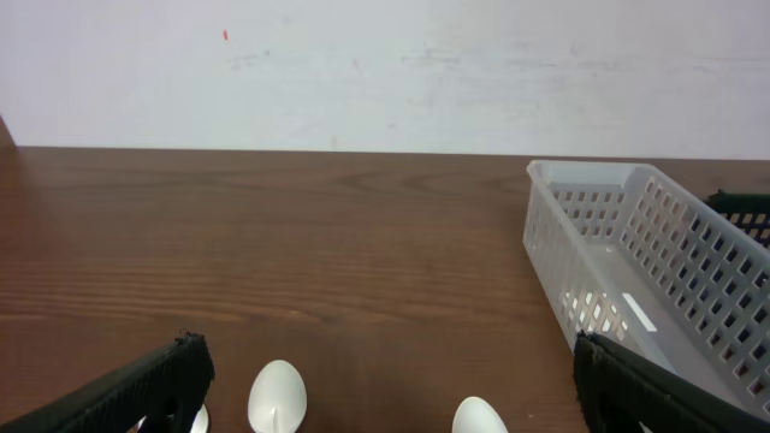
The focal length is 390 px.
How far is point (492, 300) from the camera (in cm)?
34.6
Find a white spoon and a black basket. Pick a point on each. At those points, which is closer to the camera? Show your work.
White spoon: at (279, 396), depth ≈ 25.6 cm
Black basket: at (744, 208), depth ≈ 34.5 cm
Compare the depths: 25.6 < 34.5
Closer: white spoon
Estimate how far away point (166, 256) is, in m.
0.382
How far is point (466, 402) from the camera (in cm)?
26.1
